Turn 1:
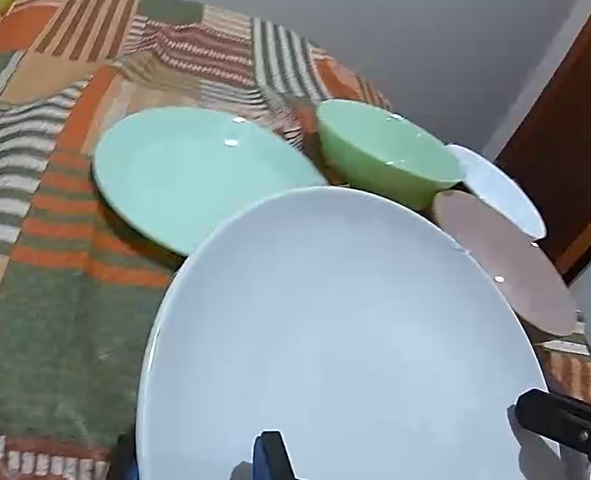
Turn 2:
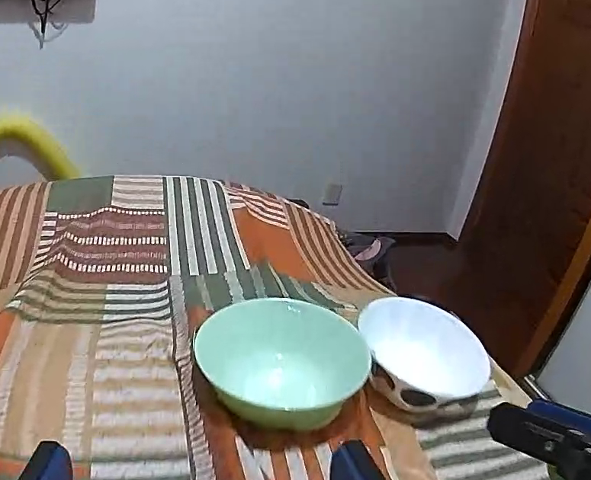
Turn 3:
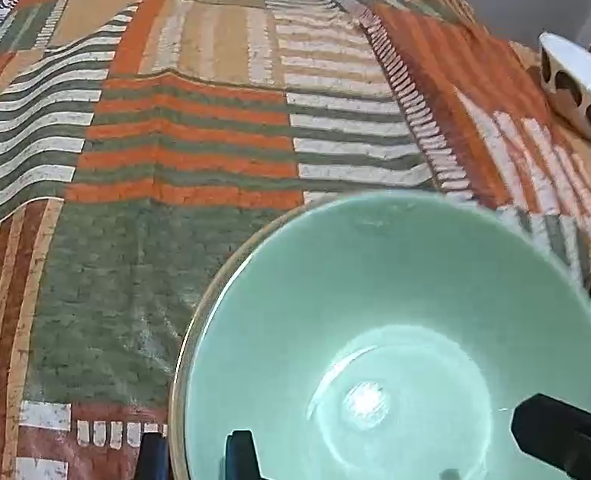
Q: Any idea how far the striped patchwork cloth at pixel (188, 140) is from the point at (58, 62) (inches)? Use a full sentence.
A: The vector from the striped patchwork cloth at pixel (188, 140) to the point at (58, 62) has a length of 5.6 inches.
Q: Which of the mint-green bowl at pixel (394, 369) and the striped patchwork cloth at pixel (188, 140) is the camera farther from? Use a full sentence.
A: Of the mint-green bowl at pixel (394, 369) and the striped patchwork cloth at pixel (188, 140), the one sitting further away is the striped patchwork cloth.
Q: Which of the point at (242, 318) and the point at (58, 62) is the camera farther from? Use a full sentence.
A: As for the point at (242, 318) and the point at (58, 62), the farther away is the point at (58, 62).
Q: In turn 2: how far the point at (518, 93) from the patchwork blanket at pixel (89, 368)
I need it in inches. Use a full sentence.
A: Measured in 3D, the distance from the point at (518, 93) to the patchwork blanket at pixel (89, 368) is 89.1 inches.
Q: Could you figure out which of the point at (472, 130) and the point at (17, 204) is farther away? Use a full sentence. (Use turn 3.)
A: Of the two, the point at (472, 130) and the point at (17, 204), the farther is the point at (472, 130).
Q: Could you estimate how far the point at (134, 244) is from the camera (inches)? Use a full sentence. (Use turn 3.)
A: The image puts the point at (134, 244) at a depth of 7.6 inches.
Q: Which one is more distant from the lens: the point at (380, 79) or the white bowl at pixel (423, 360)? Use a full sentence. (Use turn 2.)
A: Out of the point at (380, 79) and the white bowl at pixel (423, 360), the one further from the camera is the point at (380, 79).
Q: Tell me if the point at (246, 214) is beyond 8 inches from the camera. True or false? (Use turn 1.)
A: false
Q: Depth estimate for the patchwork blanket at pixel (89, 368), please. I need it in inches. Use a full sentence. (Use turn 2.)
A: The estimated depth of the patchwork blanket at pixel (89, 368) from the camera is 14.5 inches.
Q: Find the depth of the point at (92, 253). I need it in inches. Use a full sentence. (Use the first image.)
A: Seen from the camera, the point at (92, 253) lies at a depth of 9.8 inches.
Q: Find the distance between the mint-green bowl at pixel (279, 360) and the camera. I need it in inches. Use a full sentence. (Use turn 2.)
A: The camera sees the mint-green bowl at pixel (279, 360) at a depth of 16.3 inches.
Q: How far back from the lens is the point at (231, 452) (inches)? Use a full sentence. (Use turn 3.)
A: The image puts the point at (231, 452) at a depth of 3.9 inches.
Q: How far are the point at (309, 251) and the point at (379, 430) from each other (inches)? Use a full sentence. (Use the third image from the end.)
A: The distance from the point at (309, 251) to the point at (379, 430) is 2.6 inches.
